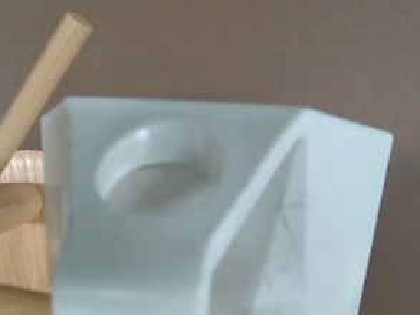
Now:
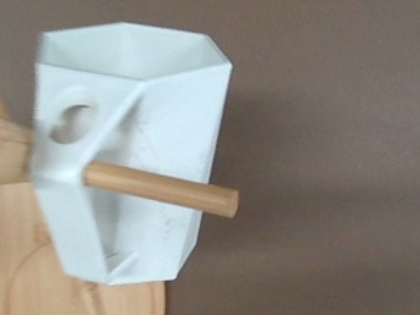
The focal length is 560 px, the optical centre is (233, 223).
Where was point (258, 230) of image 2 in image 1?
hidden
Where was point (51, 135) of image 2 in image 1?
moved
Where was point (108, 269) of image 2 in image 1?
moved
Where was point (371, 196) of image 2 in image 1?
[404, 214]
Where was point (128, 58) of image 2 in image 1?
moved
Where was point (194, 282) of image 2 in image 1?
out of view
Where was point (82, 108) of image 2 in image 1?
moved
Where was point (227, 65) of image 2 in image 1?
moved
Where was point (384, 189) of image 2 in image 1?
out of view
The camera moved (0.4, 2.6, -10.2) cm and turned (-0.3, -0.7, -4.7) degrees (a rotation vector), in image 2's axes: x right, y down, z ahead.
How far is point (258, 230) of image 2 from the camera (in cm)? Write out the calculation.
In image 1: hidden, so can't triangulate
Depth ~ 48.2 cm
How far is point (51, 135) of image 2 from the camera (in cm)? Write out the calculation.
In image 1: it moved, so can't triangulate
Depth ~ 20.1 cm
